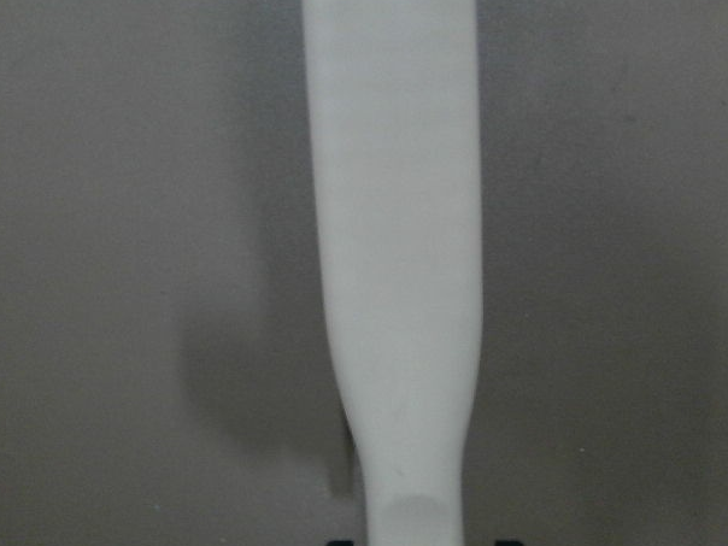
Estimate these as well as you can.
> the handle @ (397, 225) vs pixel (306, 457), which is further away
pixel (306, 457)
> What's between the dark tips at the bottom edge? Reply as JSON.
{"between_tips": "narrow end of a smooth white object"}
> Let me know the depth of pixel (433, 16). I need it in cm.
about 12.2 cm
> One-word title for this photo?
Handle
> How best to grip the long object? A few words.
Gently, at its narrow neck.
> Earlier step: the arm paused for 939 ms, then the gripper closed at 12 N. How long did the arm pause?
The arm paused for 939 ms.
